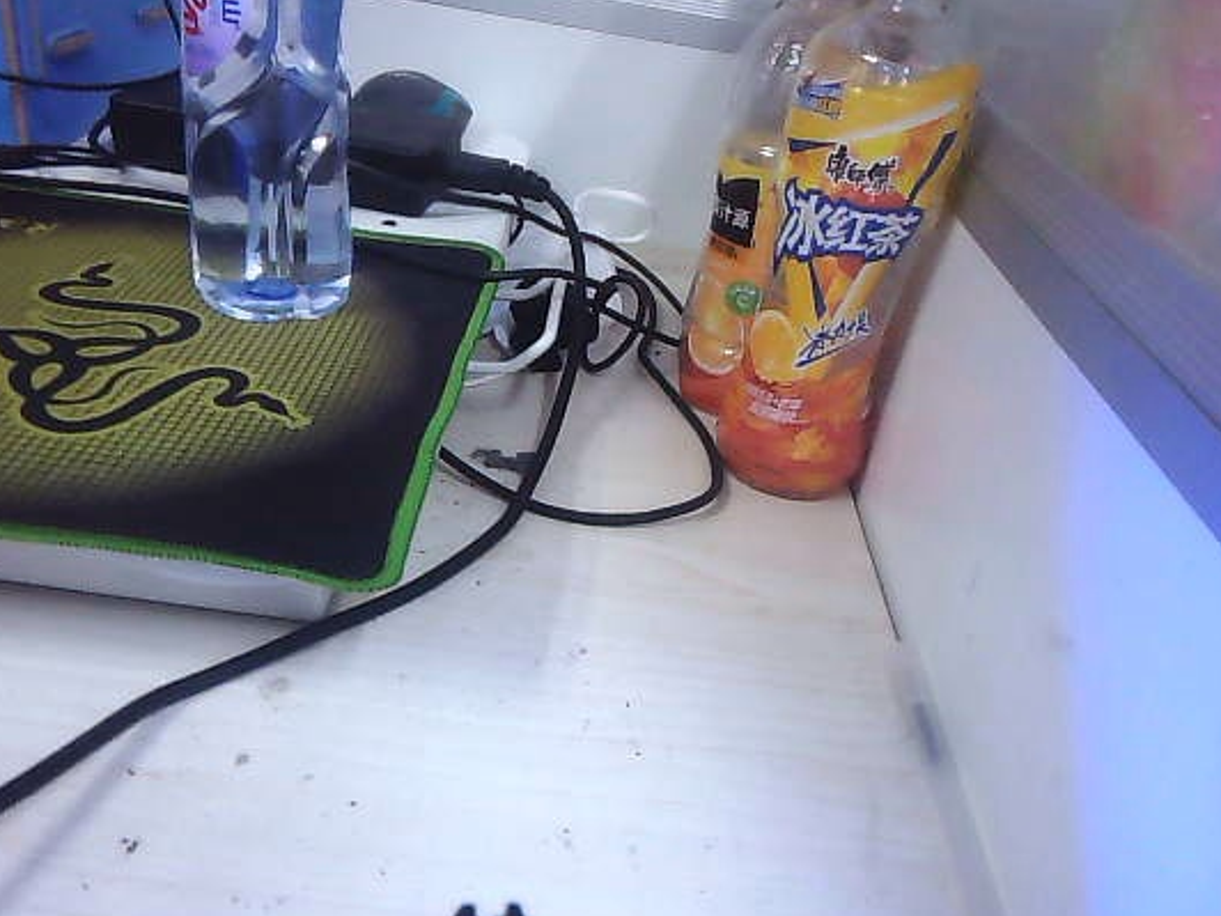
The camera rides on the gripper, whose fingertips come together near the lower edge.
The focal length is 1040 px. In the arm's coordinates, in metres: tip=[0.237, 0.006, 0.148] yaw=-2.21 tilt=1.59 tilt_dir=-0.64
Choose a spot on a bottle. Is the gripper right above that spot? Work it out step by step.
Bottle: at (262, 12)
Where the gripper would land: below the picture
Gap right in the picture ≈ -0.103 m
Gap up in the picture ≈ 0.296 m
Picture right, in the arm's axes = (cos(yaw), sin(yaw)) = (cos(-2.21), sin(-2.21)) = (-0.597, -0.803)
Picture up, in the arm's axes = (-sin(yaw), cos(yaw)) = (0.803, -0.597)
Move = gap right × picture right + gap up × picture up = -0.103 × (-0.597, -0.803) + 0.296 × (0.803, -0.597) = (0.299, -0.094) m
Target = tip + move = (0.237, 0.006) + (0.299, -0.094) = (0.536, -0.088) m
Length of the move = √(0.299² + (-0.094)²) = 0.313 m
Lined up (within 0.02 m)? 0.313 ≥ 0.02, so no
